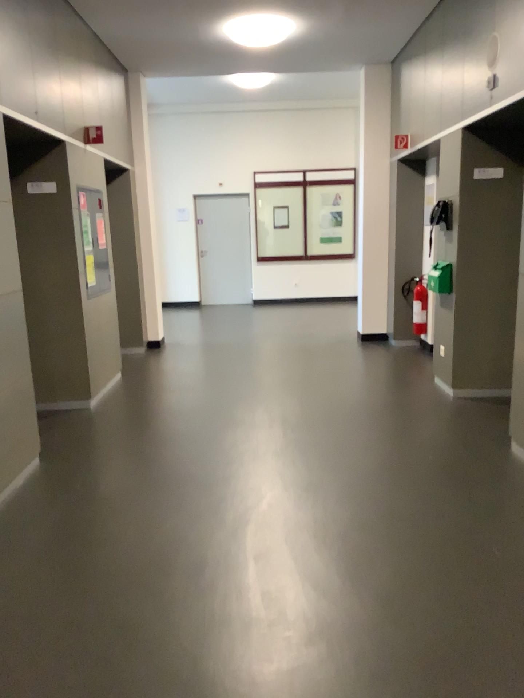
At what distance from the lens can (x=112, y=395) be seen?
4996 millimetres

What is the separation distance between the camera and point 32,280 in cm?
441

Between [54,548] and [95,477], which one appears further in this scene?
[95,477]

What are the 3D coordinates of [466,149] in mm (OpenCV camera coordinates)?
(1557, -1508, 4387)

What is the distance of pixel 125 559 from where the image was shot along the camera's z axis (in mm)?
2520

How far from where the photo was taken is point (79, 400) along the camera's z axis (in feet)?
15.5

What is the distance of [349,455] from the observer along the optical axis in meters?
3.58

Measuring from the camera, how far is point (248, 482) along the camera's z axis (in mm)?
3227

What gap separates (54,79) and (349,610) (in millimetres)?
3927

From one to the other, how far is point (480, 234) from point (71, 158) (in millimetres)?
3239

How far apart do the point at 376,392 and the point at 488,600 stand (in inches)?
109

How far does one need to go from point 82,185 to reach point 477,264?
3.28 metres

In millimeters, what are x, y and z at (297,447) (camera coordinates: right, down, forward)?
(224, 652, 3729)

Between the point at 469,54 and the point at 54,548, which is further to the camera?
the point at 469,54

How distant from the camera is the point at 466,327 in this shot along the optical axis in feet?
15.0

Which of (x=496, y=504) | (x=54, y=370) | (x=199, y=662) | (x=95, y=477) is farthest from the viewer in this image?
(x=54, y=370)

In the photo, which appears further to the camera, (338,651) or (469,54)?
(469,54)

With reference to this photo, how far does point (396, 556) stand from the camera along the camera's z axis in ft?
8.14

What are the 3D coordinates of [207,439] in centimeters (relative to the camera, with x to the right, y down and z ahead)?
(-38, 63, 392)

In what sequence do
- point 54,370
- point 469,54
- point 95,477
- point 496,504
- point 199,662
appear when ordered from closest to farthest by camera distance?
point 199,662 < point 496,504 < point 95,477 < point 469,54 < point 54,370

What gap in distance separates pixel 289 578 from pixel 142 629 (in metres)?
0.62

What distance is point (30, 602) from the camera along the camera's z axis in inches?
88.3

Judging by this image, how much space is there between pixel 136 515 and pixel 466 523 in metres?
1.62
